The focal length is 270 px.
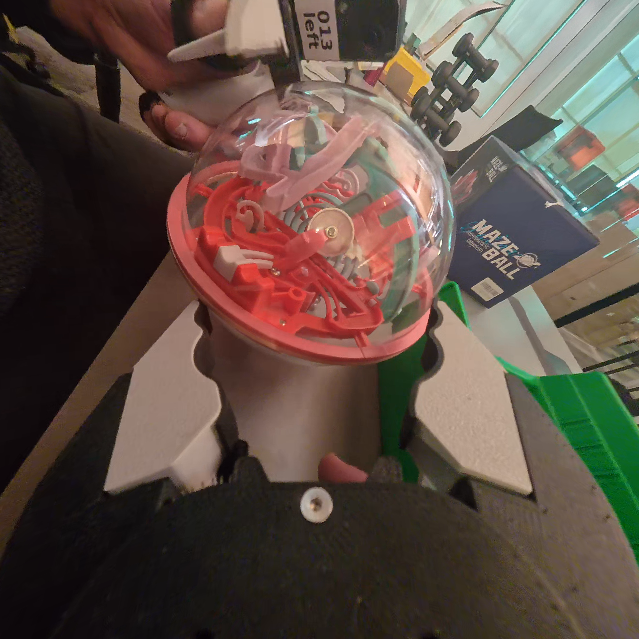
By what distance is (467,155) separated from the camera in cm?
128.2

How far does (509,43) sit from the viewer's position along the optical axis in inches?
143.47

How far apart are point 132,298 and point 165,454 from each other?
153mm

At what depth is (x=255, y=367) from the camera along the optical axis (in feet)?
0.636

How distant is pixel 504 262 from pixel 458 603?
47.0cm

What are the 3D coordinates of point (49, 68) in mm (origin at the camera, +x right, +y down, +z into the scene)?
(-1169, -1089, 1161)

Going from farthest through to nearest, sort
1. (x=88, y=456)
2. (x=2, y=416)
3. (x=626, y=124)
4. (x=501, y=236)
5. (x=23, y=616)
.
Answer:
(x=626, y=124) > (x=501, y=236) > (x=2, y=416) > (x=88, y=456) > (x=23, y=616)

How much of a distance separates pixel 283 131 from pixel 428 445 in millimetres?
128

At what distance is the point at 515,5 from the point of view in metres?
3.388

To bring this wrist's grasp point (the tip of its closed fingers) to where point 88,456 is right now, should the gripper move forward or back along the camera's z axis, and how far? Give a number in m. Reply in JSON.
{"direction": "back", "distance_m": 0.092}

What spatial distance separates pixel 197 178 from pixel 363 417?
7.70 inches

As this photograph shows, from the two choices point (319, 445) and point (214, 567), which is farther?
point (319, 445)

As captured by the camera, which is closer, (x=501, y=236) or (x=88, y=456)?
(x=88, y=456)

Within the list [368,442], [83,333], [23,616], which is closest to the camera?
[23,616]

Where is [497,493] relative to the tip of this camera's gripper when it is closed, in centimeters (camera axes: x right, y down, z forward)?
(3.6, 5.1, -9.7)

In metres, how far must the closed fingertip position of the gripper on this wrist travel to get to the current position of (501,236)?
0.362

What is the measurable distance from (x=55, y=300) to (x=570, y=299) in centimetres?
387.9

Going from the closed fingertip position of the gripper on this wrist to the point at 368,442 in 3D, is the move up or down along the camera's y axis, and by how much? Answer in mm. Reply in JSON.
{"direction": "down", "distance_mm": 111}

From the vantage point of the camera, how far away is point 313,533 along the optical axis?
0.046m

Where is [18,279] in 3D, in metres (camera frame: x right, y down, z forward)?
(-0.165, -0.022, 0.147)

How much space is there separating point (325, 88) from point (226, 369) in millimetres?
166

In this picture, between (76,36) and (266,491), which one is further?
(76,36)

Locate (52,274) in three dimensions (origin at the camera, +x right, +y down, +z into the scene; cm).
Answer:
(-15.7, -2.7, 15.8)

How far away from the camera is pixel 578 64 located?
137.83 inches

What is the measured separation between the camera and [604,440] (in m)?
0.241

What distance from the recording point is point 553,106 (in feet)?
12.401

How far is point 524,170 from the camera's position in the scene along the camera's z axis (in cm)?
32.9
